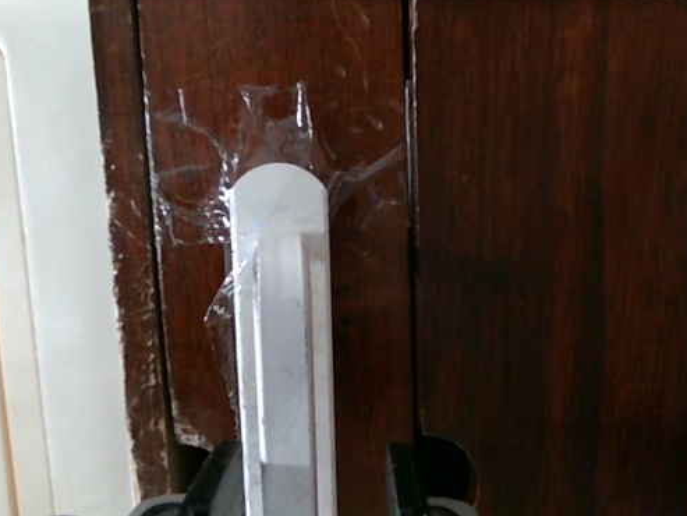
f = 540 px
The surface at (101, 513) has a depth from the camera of 18.2 centimetres.
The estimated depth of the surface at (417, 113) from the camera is 16.9 centimetres.
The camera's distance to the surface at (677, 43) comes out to 17.7 centimetres.
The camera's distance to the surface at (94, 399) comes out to 17.8 centimetres.
